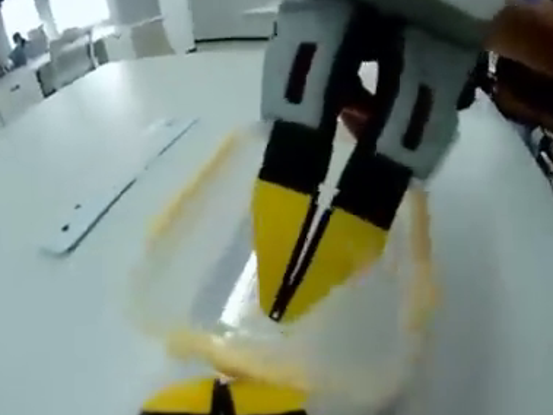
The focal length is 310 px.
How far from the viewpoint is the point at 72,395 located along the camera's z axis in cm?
14.7

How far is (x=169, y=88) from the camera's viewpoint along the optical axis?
1.916 feet

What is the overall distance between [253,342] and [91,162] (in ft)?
1.12

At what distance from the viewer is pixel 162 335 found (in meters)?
0.19

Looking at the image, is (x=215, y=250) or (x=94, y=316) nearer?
(x=94, y=316)

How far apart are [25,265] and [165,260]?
0.16 m

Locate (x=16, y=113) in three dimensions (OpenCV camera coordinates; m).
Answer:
(-1.771, -0.738, 1.523)

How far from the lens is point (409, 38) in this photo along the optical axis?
0.10 metres

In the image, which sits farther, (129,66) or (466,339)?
(129,66)

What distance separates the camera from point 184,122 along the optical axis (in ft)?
1.46

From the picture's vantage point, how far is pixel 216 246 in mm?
255

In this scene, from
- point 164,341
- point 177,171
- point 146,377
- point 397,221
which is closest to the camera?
point 146,377

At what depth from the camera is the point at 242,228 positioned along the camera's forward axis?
0.889ft

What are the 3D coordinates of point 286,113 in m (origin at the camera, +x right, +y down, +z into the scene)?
(0.004, -0.033, 0.107)

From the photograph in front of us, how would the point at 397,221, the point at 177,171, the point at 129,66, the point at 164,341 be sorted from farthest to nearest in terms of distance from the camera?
1. the point at 129,66
2. the point at 177,171
3. the point at 397,221
4. the point at 164,341

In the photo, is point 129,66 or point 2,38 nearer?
point 129,66

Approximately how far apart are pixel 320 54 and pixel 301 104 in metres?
0.02

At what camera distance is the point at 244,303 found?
21.4cm

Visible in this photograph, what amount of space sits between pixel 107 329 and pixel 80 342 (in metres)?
0.03

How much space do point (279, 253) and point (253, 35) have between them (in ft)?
16.43

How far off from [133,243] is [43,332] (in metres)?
0.12

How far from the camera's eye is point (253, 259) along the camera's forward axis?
0.801ft

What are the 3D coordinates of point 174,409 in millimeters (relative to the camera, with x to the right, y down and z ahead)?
(-27, 58, 71)
